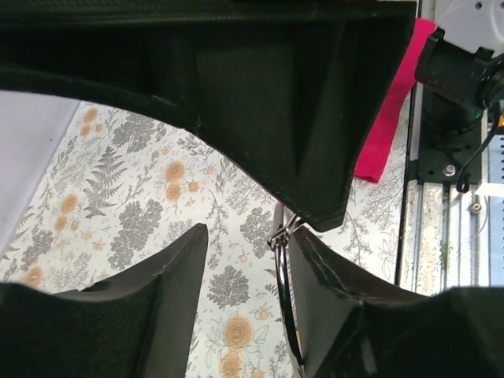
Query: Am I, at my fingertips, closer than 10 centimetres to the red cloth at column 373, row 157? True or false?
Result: False
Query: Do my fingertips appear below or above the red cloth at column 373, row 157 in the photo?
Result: Below
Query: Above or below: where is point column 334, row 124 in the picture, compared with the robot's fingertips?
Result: Above
